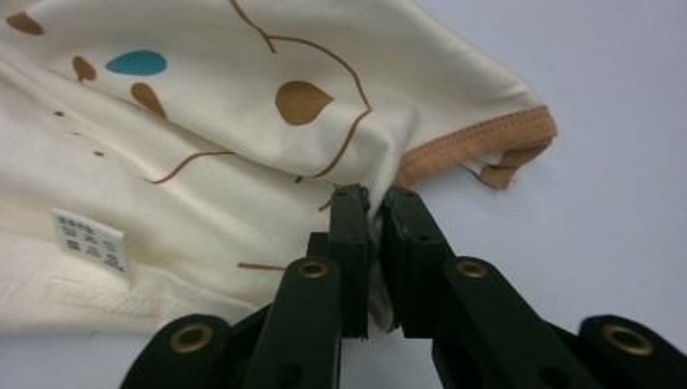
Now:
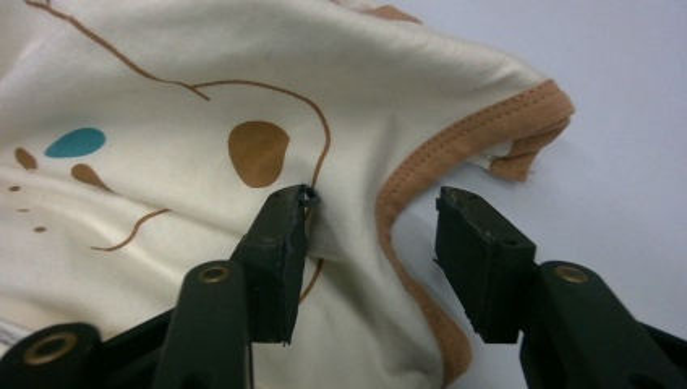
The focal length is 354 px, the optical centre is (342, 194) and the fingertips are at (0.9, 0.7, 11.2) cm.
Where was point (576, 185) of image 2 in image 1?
[542, 198]
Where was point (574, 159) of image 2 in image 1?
[544, 178]
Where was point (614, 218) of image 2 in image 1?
[566, 229]
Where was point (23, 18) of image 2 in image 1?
out of view
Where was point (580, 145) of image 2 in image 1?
[550, 167]
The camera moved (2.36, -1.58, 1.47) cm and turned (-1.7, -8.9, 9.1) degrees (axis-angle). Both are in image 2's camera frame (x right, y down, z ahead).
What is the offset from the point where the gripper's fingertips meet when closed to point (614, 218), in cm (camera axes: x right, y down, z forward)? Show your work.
In image 1: (566, 229)
Lens distortion: small
Corrected for the turn = (566, 229) rotated by (1.7, 8.9, -9.1) degrees = (654, 177)
Shift in y = 177 − 218 = -41 px
Pixels from centre = 177 − 194 = -17 px
Depth = (focal length × move down − pixels from centre × move ahead) / shift = (354 × (-1.58) − (-17) × 1.47) / (-41) = (-559.32 − (-24.99)) / (-41) = -534.33 / (-41) = 13.0 cm
Right of the camera = (x − centre x) × depth / focal length = (614 − 342) × 13.0 / 354 = 10.0 cm
Down from the camera = (y − centre y) × depth / focal length = (218 − 194) × 13.0 / 354 = 0.9 cm
Offset = (right, down, depth) − fingertips = (10.0, 0.9, 13.0) − (0.9, 0.7, 11.2) = (9.1, 0.2, 1.8) cm
Between the fingers? no
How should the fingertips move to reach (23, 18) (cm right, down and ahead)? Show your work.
In image 1: out of view, so can't triangulate
Depth by eye ≈ 12.3 cm
Right of the camera = (x − centre x) × depth / focal length = (23 − 342) × 12.3 / 354 = -11.1 cm
Down from the camera = (y − centre y) × depth / focal length = (18 − 194) × 12.3 / 354 = -6.1 cm
Offset = (right, down, depth) − fingertips = (-11.1, -6.1, 12.3) − (0.9, 0.7, 11.2) = (-12.0, -6.8, 1.1) cm
Between the fingers? no
